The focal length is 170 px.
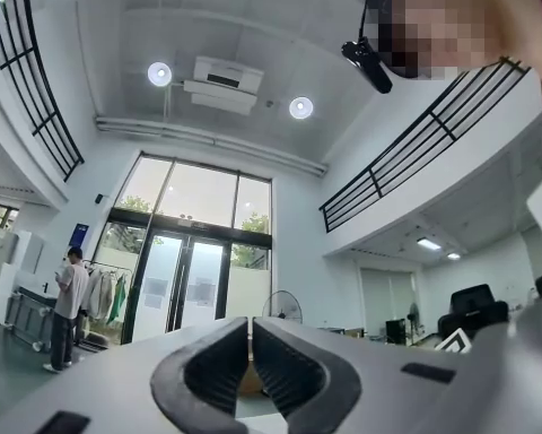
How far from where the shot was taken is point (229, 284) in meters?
3.100

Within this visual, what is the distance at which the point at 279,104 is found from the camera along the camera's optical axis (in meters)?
4.207

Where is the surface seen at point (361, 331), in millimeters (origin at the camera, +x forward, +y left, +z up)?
(3272, -2191, -2591)

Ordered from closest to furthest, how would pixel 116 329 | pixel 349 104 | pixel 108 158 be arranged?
pixel 116 329 < pixel 108 158 < pixel 349 104

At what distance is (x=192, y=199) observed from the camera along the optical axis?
11.995 ft

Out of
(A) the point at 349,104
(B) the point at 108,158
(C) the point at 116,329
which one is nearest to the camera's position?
(C) the point at 116,329

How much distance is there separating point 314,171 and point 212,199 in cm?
296.9

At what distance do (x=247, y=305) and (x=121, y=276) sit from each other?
2.384 meters

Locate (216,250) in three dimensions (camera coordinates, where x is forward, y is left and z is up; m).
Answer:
(3.322, 1.120, -0.684)

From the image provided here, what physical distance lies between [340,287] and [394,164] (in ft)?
9.428

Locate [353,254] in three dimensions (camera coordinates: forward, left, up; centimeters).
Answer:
(439.4, -227.1, -99.3)

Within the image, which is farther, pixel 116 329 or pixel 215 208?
pixel 215 208

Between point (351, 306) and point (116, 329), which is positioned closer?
point (116, 329)

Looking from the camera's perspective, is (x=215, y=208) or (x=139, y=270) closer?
(x=139, y=270)

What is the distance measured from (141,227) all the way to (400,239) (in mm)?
5787

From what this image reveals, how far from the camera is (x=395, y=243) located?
150.07 inches

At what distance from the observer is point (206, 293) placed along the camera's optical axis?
9.326 feet

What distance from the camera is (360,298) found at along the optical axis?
3812 millimetres

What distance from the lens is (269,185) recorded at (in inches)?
188.28

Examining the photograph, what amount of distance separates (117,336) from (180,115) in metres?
5.519

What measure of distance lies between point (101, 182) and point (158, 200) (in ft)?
4.619

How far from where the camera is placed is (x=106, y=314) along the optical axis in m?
1.709

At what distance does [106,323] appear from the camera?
183.5cm
